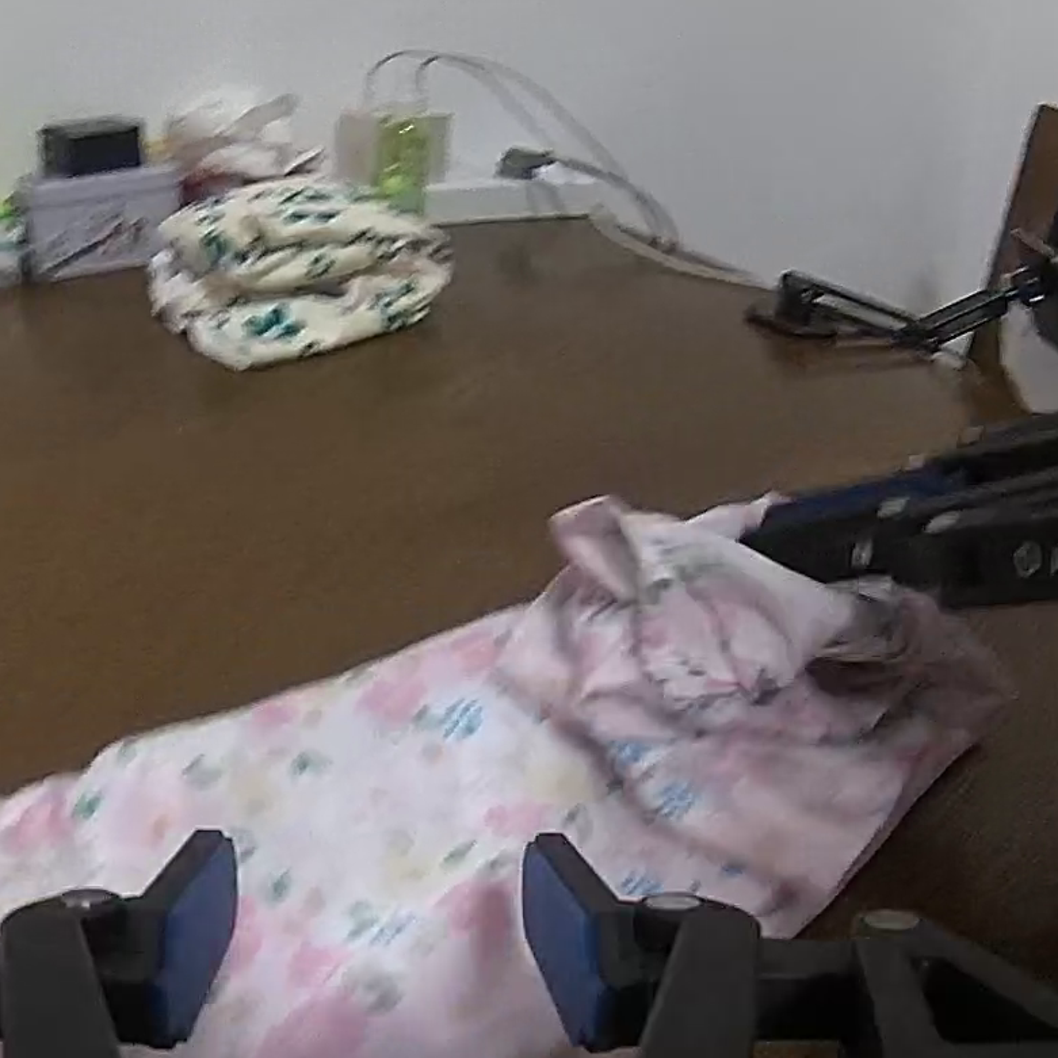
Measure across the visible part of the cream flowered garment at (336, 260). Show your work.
Physical size ≈ 16.2 cm
Edge pixels: (151, 295), (446, 240)
Size in the image = √((446 − 151)² + (295 − 240)²) = 300 px
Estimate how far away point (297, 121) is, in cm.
67.5
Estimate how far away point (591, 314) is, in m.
0.55
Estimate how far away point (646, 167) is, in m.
0.83
